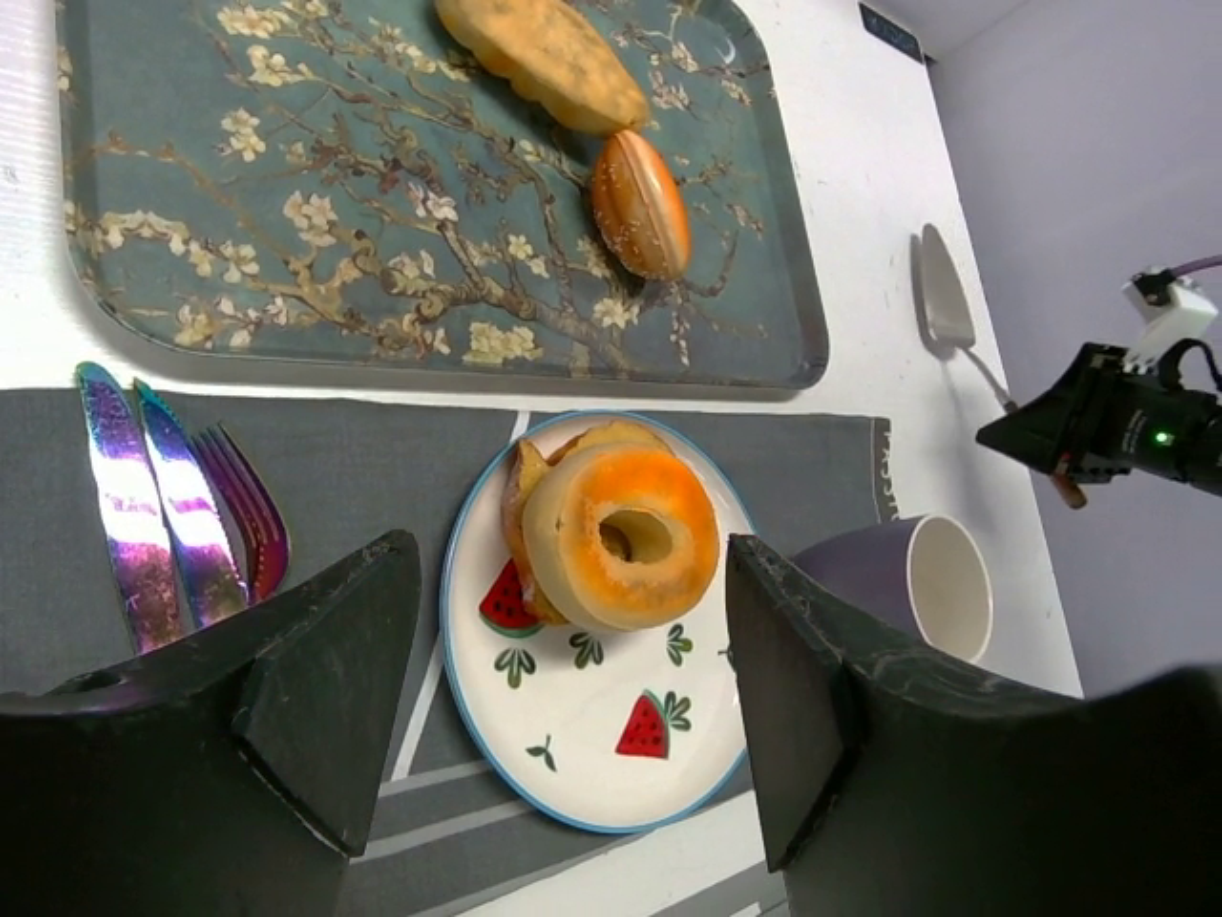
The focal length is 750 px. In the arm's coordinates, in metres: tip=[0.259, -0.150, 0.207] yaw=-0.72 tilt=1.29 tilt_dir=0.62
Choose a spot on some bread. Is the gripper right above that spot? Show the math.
Bread: at (537, 42)
Spot straight below the gripper: (291, 632)
Gap right in the picture ~ 0.072 m
Gap up in the picture ~ 0.305 m
Picture right, in the arm's axes = (cos(yaw), sin(yaw)) = (cos(-0.72), sin(-0.72)) = (0.752, -0.659)
Picture up, in the arm's axes = (-sin(yaw), cos(yaw)) = (0.659, 0.752)
Move = gap right * picture right + gap up * picture up = 0.072 * (0.752, -0.659) + 0.305 * (0.659, 0.752) = (0.255, 0.182) m
Target = tip + move = (0.259, -0.150) + (0.255, 0.182) = (0.514, 0.032) m
Distance to move = sqrt(0.255**2 + 0.182**2) = 0.313 m
Lined up (within 0.02 m)? 0.313 >= 0.02, so no
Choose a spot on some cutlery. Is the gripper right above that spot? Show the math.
Cutlery: at (214, 587)
Spot straight below the gripper: (291, 632)
Gap right in the picture ~ -0.030 m
Gap up in the picture ~ 0.015 m
Picture right, in the arm's axes = (cos(yaw), sin(yaw)) = (cos(-0.72), sin(-0.72)) = (0.752, -0.659)
Picture up, in the arm's axes = (-sin(yaw), cos(yaw)) = (0.659, 0.752)
Move = gap right * picture right + gap up * picture up = -0.030 * (0.752, -0.659) + 0.015 * (0.659, 0.752) = (-0.013, 0.031) m
Target = tip + move = (0.259, -0.150) + (-0.013, 0.031) = (0.246, -0.119) m
Distance to move = sqrt((-0.013)**2 + 0.031**2) = 0.034 m
Lined up (within 0.02 m)? 0.034 >= 0.02, so no
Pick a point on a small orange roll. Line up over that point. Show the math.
Small orange roll: at (638, 205)
Spot straight below the gripper: (291, 632)
Gap right in the picture ~ 0.138 m
Gap up in the picture ~ 0.231 m
Picture right, in the arm's axes = (cos(yaw), sin(yaw)) = (cos(-0.72), sin(-0.72)) = (0.752, -0.659)
Picture up, in the arm's axes = (-sin(yaw), cos(yaw)) = (0.659, 0.752)
Move = gap right * picture right + gap up * picture up = 0.138 * (0.752, -0.659) + 0.231 * (0.659, 0.752) = (0.256, 0.083) m
Target = tip + move = (0.259, -0.150) + (0.256, 0.083) = (0.515, -0.067) m
Distance to move = sqrt(0.256**2 + 0.083**2) = 0.269 m
Lined up before the move (within 0.02 m)? 0.269 >= 0.02, so no
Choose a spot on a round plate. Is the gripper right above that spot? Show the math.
Round plate: at (613, 730)
Spot straight below the gripper: (291, 632)
Gap right in the picture ~ 0.158 m
Gap up in the picture ~ -0.037 m
Picture right, in the arm's axes = (cos(yaw), sin(yaw)) = (cos(-0.72), sin(-0.72)) = (0.752, -0.659)
Picture up, in the arm's axes = (-sin(yaw), cos(yaw)) = (0.659, 0.752)
Move = gap right * picture right + gap up * picture up = 0.158 * (0.752, -0.659) + (-0.037) * (0.659, 0.752) = (0.094, -0.132) m
Target = tip + move = (0.259, -0.150) + (0.094, -0.132) = (0.353, -0.282) m
Distance to move = sqrt(0.094**2 + (-0.132)**2) = 0.162 m
Lined up (within 0.02 m)? 0.162 >= 0.02, so no
